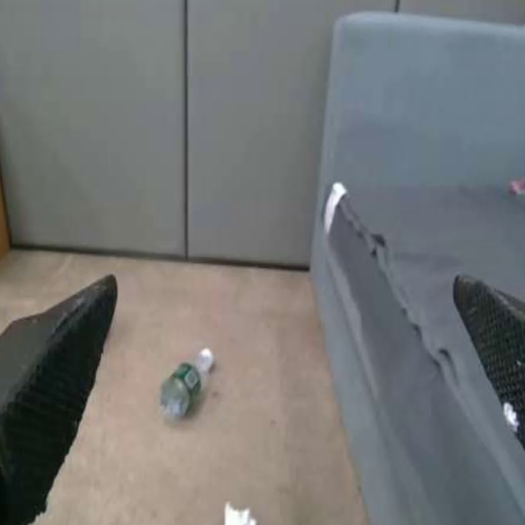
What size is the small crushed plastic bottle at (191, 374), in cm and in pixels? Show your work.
Physical size ≈ 16.6 cm
Edges: (163, 413), (210, 350)
Apparent size = √((210 − 163)² + (413 − 350)²) = 79 px
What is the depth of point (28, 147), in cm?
112.1
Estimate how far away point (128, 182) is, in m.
1.17
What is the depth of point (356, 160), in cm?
94.7
